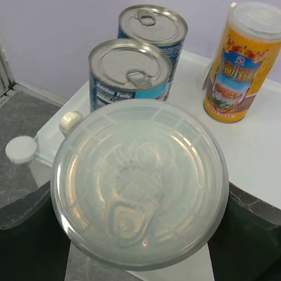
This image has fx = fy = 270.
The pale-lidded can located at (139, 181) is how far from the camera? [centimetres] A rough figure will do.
The depth is 10 cm.
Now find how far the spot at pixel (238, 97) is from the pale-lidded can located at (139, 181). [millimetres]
Approximately 291 mm.
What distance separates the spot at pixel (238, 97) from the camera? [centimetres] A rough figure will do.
The depth is 35 cm.
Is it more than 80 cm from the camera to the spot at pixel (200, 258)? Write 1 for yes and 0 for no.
0
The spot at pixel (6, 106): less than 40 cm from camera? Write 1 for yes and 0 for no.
0
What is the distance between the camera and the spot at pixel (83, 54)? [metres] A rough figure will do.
Close to 0.65 m.
